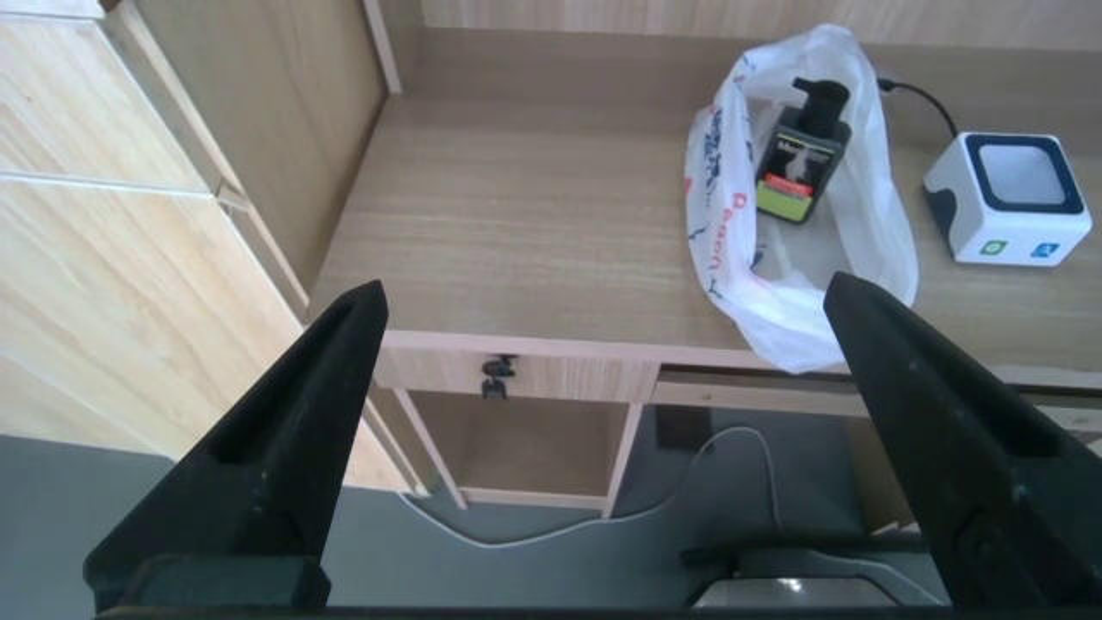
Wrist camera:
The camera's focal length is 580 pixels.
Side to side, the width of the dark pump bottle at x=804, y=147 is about 2.3 inches.
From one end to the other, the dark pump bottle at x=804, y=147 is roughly 5.1 inches.
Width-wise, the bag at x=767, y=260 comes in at 6.7 inches.
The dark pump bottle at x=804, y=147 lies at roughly 19.3 inches from the camera.
